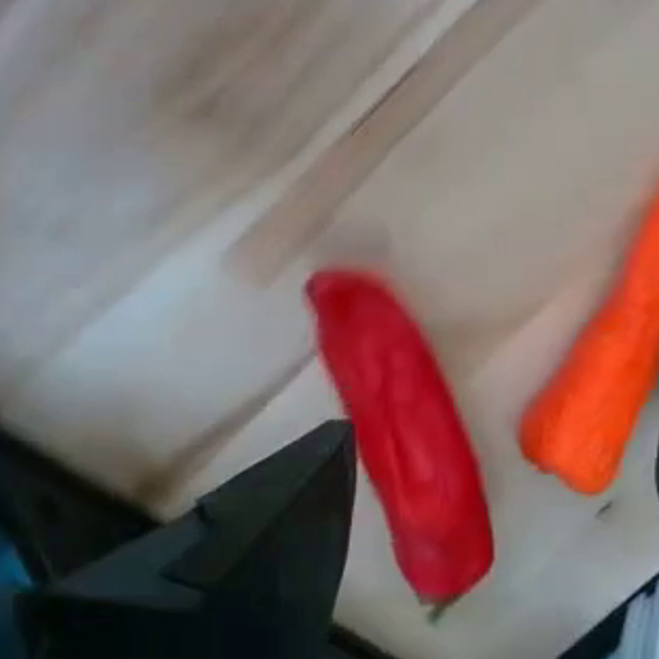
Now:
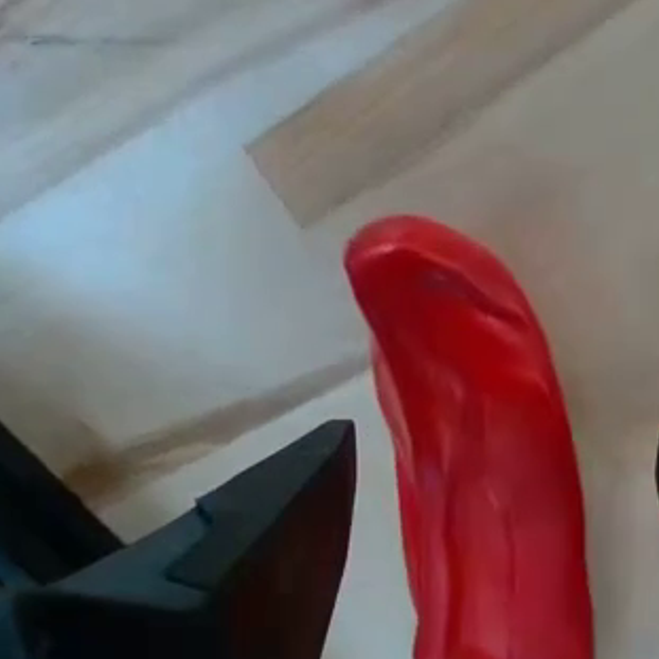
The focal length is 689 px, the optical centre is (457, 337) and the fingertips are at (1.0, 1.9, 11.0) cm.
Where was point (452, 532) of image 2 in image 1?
[391, 426]
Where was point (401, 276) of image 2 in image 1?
[338, 296]
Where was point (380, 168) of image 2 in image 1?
[298, 246]
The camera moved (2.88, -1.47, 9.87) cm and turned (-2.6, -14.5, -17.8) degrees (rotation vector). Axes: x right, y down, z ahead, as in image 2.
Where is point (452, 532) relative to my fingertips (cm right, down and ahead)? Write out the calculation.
Same point in image 1: (391, 426)
Lens distortion: small
Corrected for the turn = (391, 426) rotated by (2.6, 14.5, 17.8) degrees = (544, 398)
Disparity in y = 398 - 532 = -134 px
Pixels from centre = 398 - 337 = 61 px
Depth = (focal length * move down - pixels from centre * move ahead) / disparity = (689 * (-1.47) - 61 * 9.87) / (-134) = (-1012.83 - 602.07) / (-134) = -1614.9 / (-134) = 12.1 cm
Right of the camera = (x - centre x) * depth / focal length = (452 - 457) * 12.1 / 689 = -0.1 cm
Down from the camera = (y - centre y) * depth / focal length = (532 - 337) * 12.1 / 689 = 3.4 cm
From the fingertips = (right, down, depth) - fingertips = (-0.1, 3.4, 12.1) - (1.0, 1.9, 11.0) = (-1.1, 1.5, 1.1) cm
Would closing now pinch that exact spot? maybe
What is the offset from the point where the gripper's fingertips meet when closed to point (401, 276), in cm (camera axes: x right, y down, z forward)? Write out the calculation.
Same point in image 1: (338, 296)
Lens distortion: small
Corrected for the turn = (338, 296) rotated by (2.6, 14.5, 17.8) degrees = (534, 258)
Disparity in x = 534 - 401 = 133 px
Pixels from centre = 534 - 457 = 77 px
Depth = (focal length * move right - pixels from centre * move ahead) / disparity = (689 * 2.88 - 77 * 9.87) / 133 = (1984.32 - 759.99) / 133 = 1224.33 / 133 = 9.2 cm
Right of the camera = (x - centre x) * depth / focal length = (401 - 457) * 9.2 / 689 = -0.7 cm
Down from the camera = (y - centre y) * depth / focal length = (276 - 337) * 9.2 / 689 = -0.8 cm
From the fingertips = (right, down, depth) - fingertips = (-0.7, -0.8, 9.2) - (1.0, 1.9, 11.0) = (-1.7, -2.7, -1.8) cm
Would closing now pinch that exact spot? no
